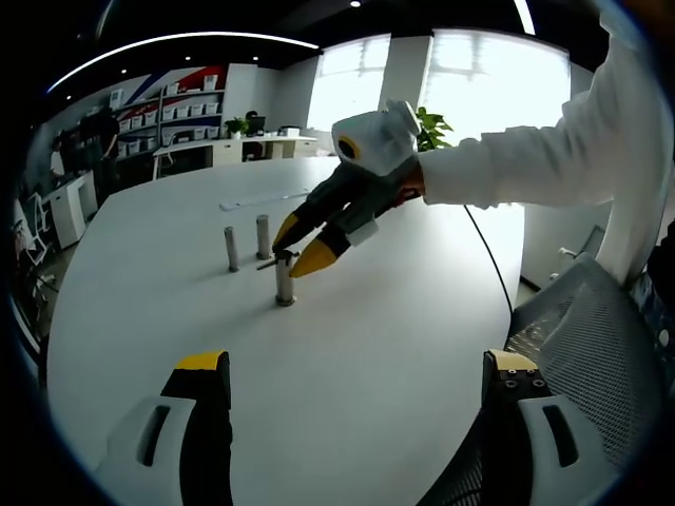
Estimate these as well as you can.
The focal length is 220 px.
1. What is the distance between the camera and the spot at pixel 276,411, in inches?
5.7 inches.
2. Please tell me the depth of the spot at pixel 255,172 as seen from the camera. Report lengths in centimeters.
Close to 78.4 centimeters.
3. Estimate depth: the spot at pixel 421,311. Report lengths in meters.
0.280 meters from the camera.
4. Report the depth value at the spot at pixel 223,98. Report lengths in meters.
The camera is 3.479 meters from the spot at pixel 223,98.
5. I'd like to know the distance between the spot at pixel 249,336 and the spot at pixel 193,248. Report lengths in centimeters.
Close to 21.7 centimeters.
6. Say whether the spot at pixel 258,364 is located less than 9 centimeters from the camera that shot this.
No.
